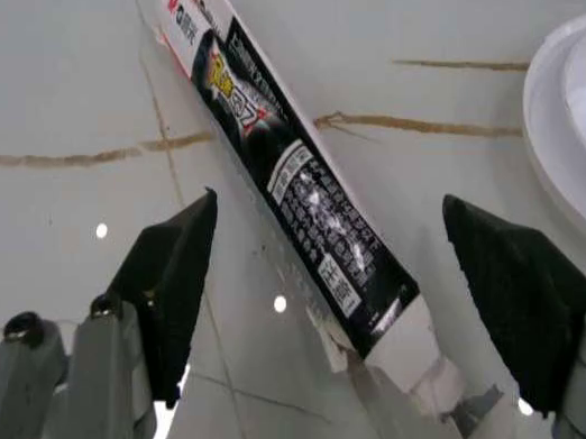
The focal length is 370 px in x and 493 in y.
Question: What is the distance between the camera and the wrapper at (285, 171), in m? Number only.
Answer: 0.125

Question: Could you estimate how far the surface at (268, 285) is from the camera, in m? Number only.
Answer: 0.138

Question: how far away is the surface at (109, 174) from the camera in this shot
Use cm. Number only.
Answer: 16.5

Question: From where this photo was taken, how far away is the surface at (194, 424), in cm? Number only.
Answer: 12.2

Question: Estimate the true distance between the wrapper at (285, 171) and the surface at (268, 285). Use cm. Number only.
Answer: 3.4

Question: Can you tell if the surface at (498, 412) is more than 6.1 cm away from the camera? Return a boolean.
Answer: True

